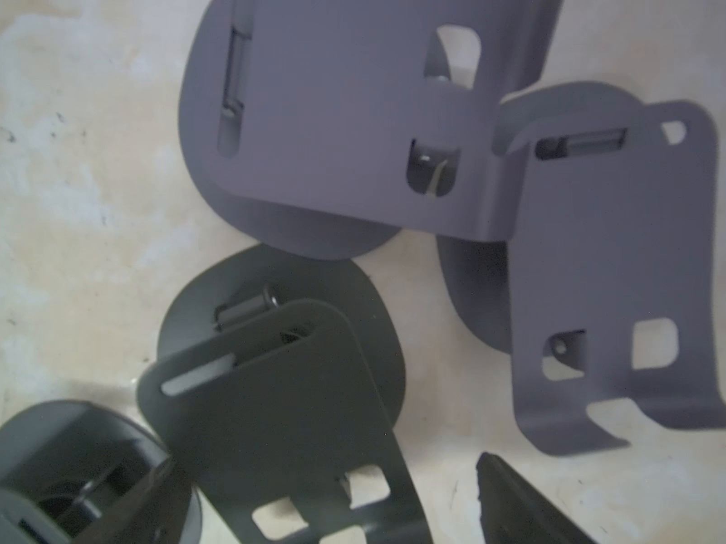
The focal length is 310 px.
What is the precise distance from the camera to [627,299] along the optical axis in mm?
90

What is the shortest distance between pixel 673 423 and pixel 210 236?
0.473 feet

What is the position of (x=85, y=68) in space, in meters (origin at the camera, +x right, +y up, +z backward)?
(-0.085, 0.058, -0.088)

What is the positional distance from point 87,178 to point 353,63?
0.087 m

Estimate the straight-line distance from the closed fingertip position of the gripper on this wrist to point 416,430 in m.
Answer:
0.032

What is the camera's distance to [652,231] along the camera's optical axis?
9.1cm

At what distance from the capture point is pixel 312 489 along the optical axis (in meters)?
0.085

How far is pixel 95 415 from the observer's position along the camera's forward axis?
9.3 cm

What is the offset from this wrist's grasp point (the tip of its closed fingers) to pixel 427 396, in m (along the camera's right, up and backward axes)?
(0.031, 0.015, -0.016)

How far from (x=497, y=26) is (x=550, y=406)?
0.305ft

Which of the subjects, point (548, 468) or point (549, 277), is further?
point (548, 468)

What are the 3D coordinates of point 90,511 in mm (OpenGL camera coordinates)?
(-82, -68, -81)

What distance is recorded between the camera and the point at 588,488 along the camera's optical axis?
0.118 metres

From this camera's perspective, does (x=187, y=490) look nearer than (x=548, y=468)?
Yes

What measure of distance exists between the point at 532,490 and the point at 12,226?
6.56 inches

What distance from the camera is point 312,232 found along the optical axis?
0.323 ft

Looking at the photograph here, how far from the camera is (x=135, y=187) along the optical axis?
0.092m

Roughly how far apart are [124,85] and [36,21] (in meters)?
0.029

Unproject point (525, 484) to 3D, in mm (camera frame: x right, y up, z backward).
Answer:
(41, -50, -78)

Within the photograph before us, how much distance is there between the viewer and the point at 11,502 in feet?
0.235

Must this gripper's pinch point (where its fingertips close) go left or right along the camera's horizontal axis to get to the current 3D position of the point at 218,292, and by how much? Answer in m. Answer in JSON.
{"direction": "left", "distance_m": 0.040}

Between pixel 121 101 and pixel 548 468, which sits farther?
pixel 548 468

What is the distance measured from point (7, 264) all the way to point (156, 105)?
0.225 ft

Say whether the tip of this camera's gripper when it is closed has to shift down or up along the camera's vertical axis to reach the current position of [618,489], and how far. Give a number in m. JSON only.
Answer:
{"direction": "down", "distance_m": 0.020}

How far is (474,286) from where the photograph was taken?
0.105 metres
